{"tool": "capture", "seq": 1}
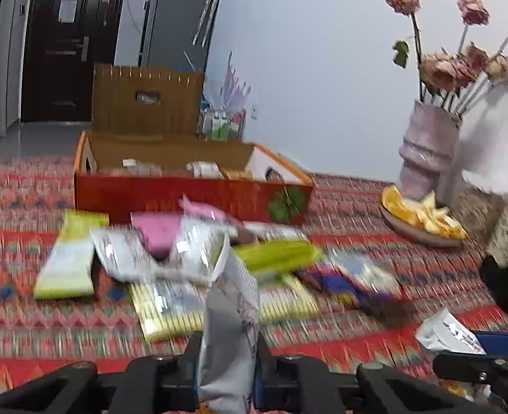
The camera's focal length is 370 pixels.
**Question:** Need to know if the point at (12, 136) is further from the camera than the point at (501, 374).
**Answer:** Yes.

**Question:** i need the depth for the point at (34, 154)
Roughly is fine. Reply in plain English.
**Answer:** It's about 294cm away.

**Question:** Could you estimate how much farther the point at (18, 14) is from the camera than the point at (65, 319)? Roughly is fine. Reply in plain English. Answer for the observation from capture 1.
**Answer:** The point at (18, 14) is 294cm farther back.

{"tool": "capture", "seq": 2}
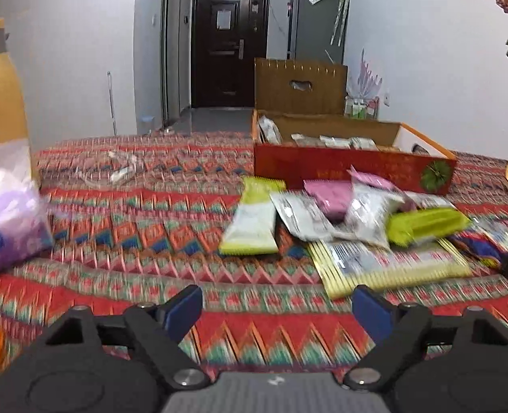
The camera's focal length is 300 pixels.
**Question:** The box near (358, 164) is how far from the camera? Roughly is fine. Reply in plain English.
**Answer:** I'd estimate 41cm.

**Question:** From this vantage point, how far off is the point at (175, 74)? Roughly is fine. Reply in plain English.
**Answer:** Maybe 376cm.

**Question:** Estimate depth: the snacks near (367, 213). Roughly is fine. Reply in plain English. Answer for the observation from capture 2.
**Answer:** It's 30cm away.

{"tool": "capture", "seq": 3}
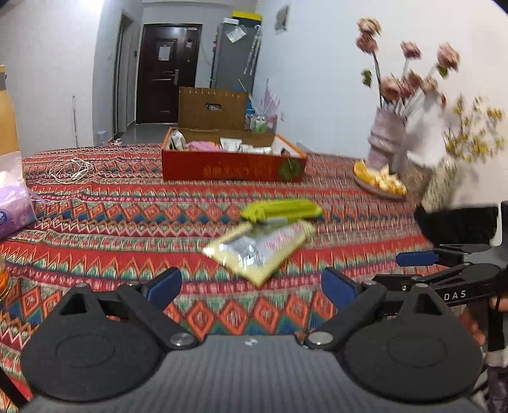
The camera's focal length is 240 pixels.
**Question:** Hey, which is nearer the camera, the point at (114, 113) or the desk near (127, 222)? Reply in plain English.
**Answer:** It looks like the desk near (127, 222) is nearer.

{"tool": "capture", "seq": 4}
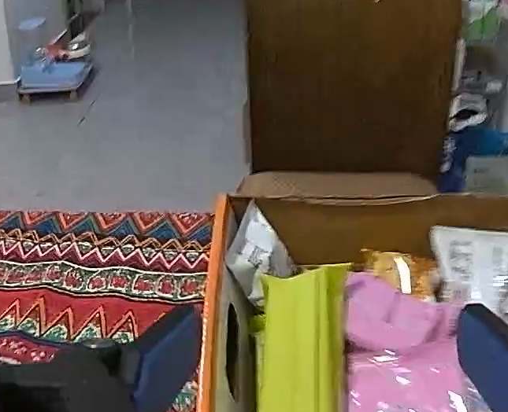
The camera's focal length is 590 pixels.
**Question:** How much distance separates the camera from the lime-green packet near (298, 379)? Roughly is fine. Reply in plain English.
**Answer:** It's roughly 28cm from the lens.

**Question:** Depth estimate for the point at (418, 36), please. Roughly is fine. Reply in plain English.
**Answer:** It's about 97cm away.

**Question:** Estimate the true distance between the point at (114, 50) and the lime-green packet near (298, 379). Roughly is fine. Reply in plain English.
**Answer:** 304cm or so.

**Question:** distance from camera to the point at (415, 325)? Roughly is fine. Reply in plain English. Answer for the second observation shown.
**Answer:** Roughly 8cm.

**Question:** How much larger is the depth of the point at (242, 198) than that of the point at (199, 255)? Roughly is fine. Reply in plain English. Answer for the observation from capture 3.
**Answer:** Around 15cm, I think.

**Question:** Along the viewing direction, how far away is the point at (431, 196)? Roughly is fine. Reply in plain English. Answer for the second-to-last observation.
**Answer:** I'd estimate 55cm.

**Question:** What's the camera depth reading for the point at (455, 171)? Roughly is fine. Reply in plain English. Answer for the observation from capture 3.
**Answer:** Roughly 48cm.

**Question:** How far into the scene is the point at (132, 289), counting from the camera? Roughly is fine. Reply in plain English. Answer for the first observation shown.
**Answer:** I'd say 33cm.

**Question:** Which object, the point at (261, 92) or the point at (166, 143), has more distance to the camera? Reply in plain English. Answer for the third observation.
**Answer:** The point at (261, 92), I'd say.

